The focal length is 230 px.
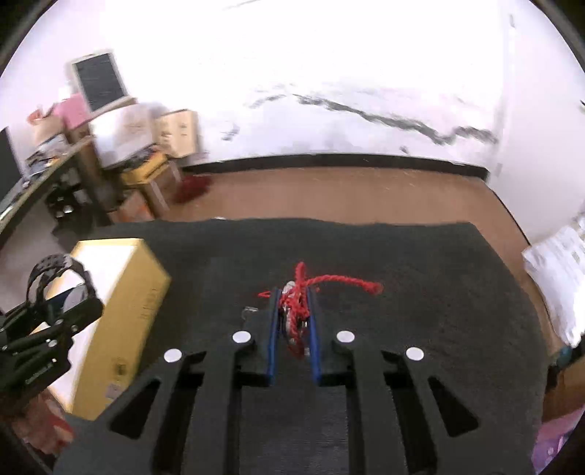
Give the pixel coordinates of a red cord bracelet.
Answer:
[298,303]

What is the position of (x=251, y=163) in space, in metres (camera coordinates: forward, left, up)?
(1.580, 0.313, 0.564)

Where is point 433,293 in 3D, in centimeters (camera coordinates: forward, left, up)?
(28.7, -21.4, -8.3)

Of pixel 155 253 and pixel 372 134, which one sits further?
pixel 372 134

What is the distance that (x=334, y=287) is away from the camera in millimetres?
325

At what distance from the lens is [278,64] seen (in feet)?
3.45

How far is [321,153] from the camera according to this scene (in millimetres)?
1456

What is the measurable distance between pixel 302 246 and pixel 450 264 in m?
0.27

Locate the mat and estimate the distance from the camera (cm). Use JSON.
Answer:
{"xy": [439, 292], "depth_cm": 28.5}

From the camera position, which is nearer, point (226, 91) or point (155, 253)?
point (155, 253)

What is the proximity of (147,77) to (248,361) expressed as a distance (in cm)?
195.6

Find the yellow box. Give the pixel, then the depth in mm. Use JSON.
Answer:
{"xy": [128, 311], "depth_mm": 263}

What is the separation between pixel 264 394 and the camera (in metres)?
0.22

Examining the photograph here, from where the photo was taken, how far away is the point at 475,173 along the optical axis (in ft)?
4.12

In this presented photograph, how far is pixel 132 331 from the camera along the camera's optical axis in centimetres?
26.3

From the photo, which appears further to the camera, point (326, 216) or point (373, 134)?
point (373, 134)

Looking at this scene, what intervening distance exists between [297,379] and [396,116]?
149.6 centimetres

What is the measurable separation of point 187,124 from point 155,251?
128.6cm

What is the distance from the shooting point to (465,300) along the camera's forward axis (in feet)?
0.87

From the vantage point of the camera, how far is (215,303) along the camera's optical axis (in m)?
0.33
